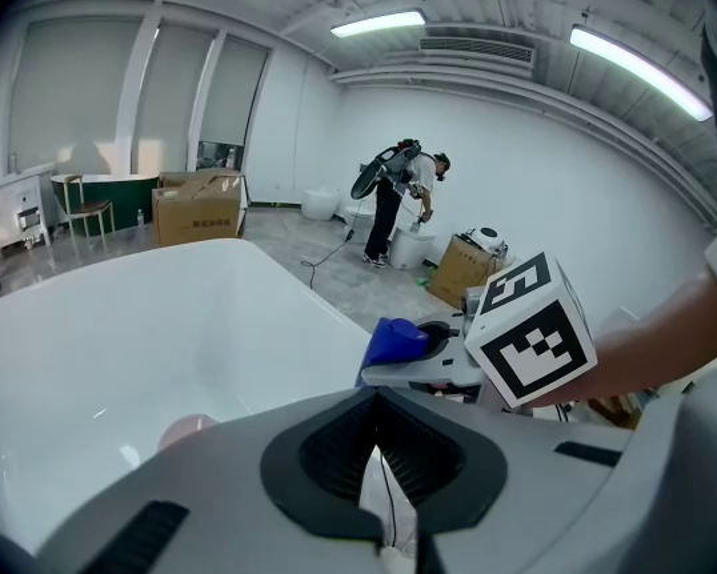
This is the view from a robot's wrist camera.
[request] Which is at less depth: the spot at (319, 107) or the spot at (240, 115)?
[reply] the spot at (240, 115)
[request] Let me know the depth of the spot at (253, 167). I need it in m.
[reply] 2.9 meters
[request] Measure the spot at (477, 163) to the spot at (476, 125), straight line. I need it in m.
[reply] 0.5 meters
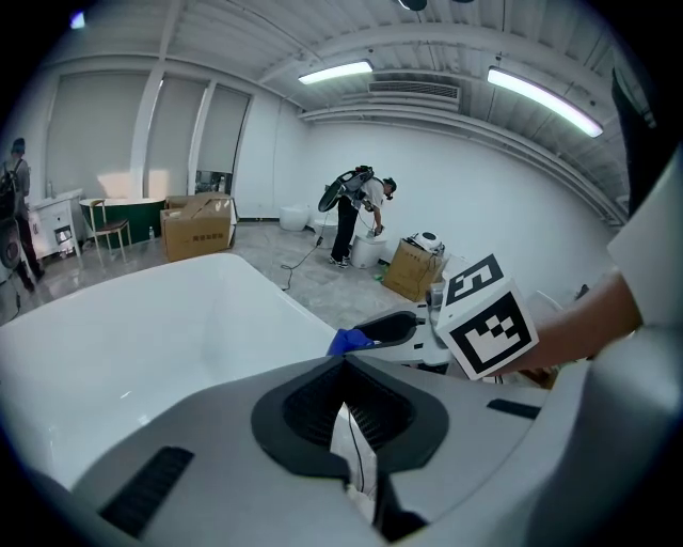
[request] Which is at less depth: the spot at (471, 276) or the spot at (281, 145)?
[reply] the spot at (471, 276)
[request] Let me know the depth of the spot at (473, 202). I need it in m.
[reply] 2.0 meters
[request] Measure the spot at (372, 345) to the spot at (295, 151), straight line. I need it in m.
[reply] 4.4 meters
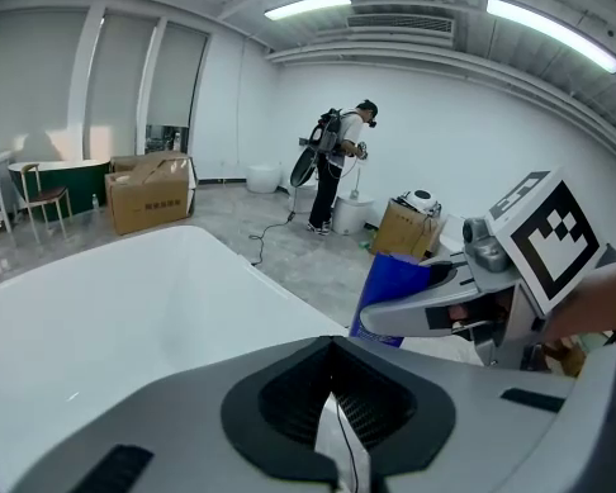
[request] Which is at less depth: the spot at (366, 227) or the spot at (312, 228)?
[reply] the spot at (312, 228)
[request] Let me know the depth of the spot at (171, 212). I need it in m.
[reply] 1.8 meters
[request] Measure the spot at (171, 212) to the spot at (307, 333), straight line. I need it in m.
[reply] 2.0 meters
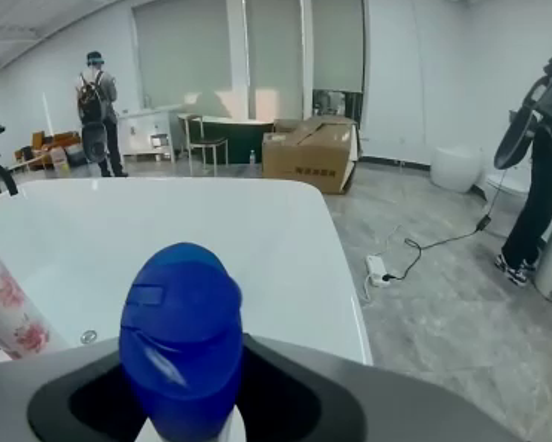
[request] Which is at less depth: the spot at (268, 171) or the spot at (268, 255)?
[reply] the spot at (268, 255)
[request] Let me know the depth of the spot at (258, 189). I need it in m.
[reply] 0.8 meters
[request] Measure the spot at (258, 189) to the spot at (209, 24), straight line. I need it in m.
[reply] 3.5 meters
